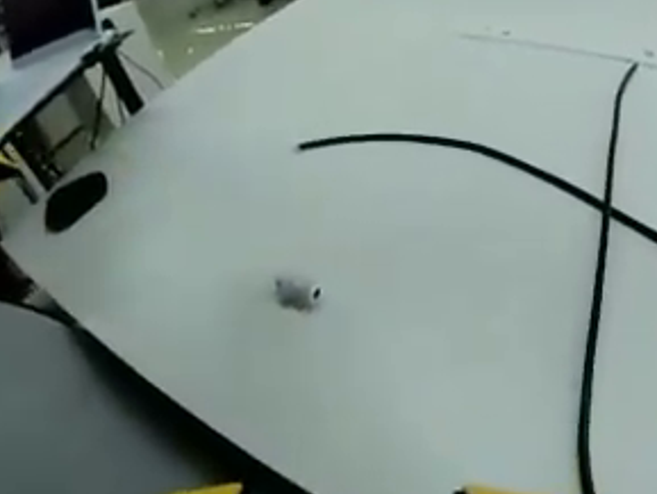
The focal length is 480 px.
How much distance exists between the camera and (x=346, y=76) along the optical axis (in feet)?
1.925

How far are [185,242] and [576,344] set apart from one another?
343mm

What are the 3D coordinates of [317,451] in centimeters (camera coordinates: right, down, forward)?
(-0.8, 11.9, 26.2)

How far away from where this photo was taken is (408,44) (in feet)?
2.026

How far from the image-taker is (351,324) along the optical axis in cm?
32.1

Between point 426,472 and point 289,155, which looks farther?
point 289,155

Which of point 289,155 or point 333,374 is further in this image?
point 289,155

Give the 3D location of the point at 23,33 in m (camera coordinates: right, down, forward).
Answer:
(-0.546, -0.389, 0.666)

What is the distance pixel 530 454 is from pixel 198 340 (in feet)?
0.806

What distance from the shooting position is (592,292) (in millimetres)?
281

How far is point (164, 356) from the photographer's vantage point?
1.141 ft

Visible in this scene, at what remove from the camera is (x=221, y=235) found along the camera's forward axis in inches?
16.86

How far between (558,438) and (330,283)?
0.193m

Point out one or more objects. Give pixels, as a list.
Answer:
- small cable gland (294, 292)
- black cable (608, 212)

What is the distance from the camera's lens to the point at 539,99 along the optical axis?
44.8 centimetres

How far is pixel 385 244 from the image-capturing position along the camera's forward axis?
363mm

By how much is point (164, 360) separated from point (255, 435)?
106 millimetres

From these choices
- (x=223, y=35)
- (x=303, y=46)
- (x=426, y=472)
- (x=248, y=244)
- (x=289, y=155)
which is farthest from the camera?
(x=223, y=35)
